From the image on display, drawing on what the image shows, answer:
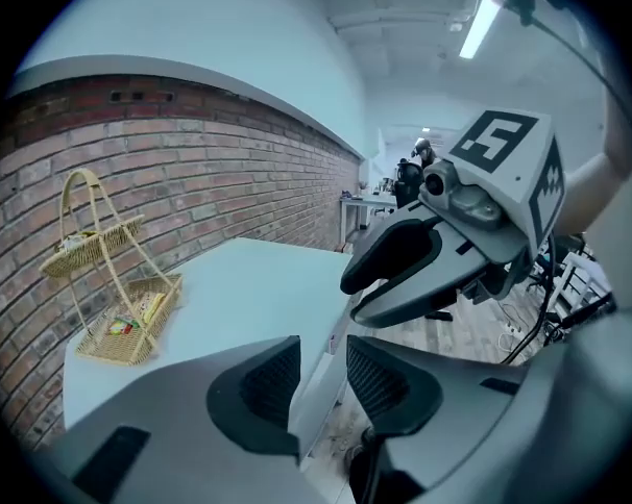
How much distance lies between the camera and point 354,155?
2313mm

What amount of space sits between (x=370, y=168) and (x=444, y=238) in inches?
126.80

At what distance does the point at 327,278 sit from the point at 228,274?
0.959 feet

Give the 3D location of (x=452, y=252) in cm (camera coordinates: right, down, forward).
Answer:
(9.0, -0.1, 8.5)

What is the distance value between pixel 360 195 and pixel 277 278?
2.423 m

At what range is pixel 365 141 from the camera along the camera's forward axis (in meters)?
2.373

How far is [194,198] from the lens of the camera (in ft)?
1.686

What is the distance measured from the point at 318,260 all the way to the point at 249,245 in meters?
0.321

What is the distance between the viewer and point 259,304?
32.3cm

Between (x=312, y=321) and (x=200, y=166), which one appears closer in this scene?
(x=312, y=321)

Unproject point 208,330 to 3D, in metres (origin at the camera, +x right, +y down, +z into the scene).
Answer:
(-0.210, 0.149, 0.252)

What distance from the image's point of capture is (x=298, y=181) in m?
1.125

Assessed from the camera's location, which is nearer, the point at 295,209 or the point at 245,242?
the point at 245,242

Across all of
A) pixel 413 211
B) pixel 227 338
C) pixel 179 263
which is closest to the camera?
pixel 413 211

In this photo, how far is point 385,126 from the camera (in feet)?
7.375

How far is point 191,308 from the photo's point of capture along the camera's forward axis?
0.301 meters

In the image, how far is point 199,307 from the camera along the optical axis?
306 mm

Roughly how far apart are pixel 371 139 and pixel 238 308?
321.6cm

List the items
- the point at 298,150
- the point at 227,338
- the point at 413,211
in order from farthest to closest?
the point at 298,150, the point at 227,338, the point at 413,211

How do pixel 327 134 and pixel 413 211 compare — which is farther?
pixel 327 134

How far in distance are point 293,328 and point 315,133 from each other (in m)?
1.494

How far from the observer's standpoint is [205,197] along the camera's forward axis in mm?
556

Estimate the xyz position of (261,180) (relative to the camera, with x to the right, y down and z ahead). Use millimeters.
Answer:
(-300, -392, 807)
